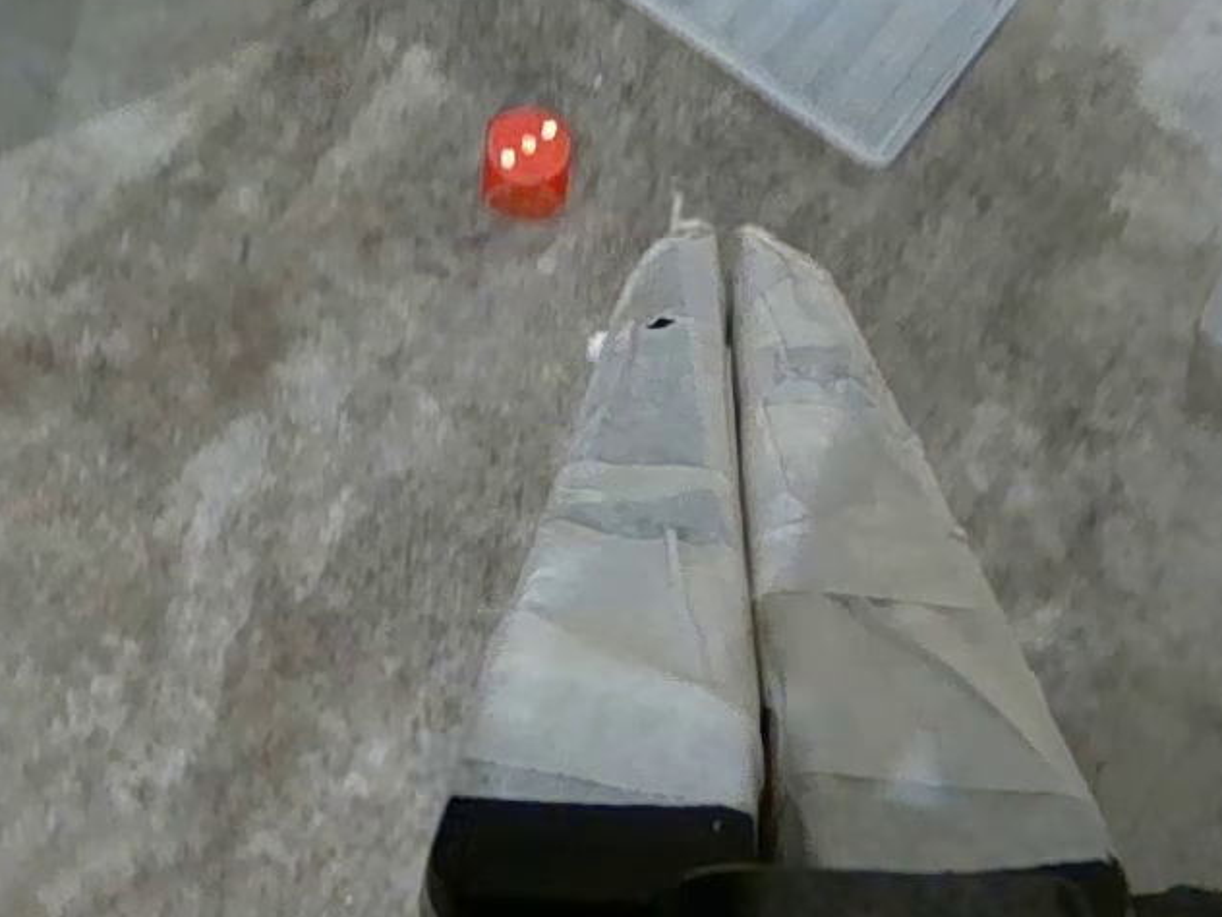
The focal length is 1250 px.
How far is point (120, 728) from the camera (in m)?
0.623
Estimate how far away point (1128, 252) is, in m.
0.765
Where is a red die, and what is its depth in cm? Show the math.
Location: (528, 147)
Endpoints: (521, 217), (532, 108)
Apparent span = sqrt((532 - 521)^2 + (217 - 108)^2) = 110 px
Real span: about 6.2 cm
Distance = focal length * real span / apparent span = 1250 * 6.2 / 110 = 70.5 cm
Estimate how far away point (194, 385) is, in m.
0.685
